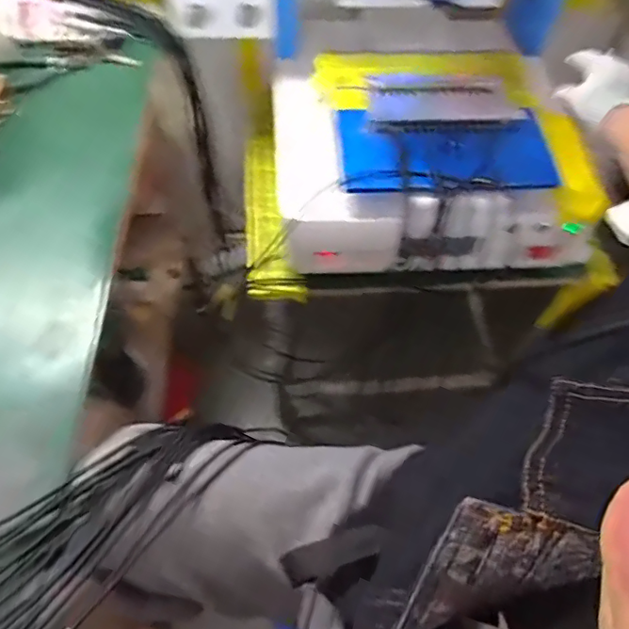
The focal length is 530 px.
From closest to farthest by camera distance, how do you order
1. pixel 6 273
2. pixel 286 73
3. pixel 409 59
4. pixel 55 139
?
1. pixel 6 273
2. pixel 55 139
3. pixel 409 59
4. pixel 286 73

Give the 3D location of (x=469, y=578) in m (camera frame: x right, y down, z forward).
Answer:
(0.063, 0.107, 0.214)

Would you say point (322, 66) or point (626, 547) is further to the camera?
point (322, 66)

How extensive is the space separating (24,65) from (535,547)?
869 mm

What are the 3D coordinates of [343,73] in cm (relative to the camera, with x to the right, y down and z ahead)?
(4.4, -37.2, 81.6)

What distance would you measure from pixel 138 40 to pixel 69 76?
0.392 feet

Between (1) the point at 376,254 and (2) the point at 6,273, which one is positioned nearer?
(2) the point at 6,273

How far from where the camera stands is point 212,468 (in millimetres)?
511

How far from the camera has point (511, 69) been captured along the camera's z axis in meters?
0.82

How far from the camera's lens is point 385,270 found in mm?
795

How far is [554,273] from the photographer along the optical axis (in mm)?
829

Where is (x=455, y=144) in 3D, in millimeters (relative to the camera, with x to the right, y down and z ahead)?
(192, -231, 718)

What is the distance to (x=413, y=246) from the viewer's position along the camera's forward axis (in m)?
0.74

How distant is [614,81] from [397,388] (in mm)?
742

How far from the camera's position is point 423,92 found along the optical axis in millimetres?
762

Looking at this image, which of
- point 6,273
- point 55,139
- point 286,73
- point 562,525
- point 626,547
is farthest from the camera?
point 286,73

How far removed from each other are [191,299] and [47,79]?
0.72 m

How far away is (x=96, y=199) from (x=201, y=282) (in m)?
0.72

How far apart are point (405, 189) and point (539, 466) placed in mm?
537

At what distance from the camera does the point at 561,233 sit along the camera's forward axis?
0.76 metres

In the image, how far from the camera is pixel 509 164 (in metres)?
0.72

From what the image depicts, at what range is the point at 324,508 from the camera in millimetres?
524

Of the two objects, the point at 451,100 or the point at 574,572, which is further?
the point at 451,100
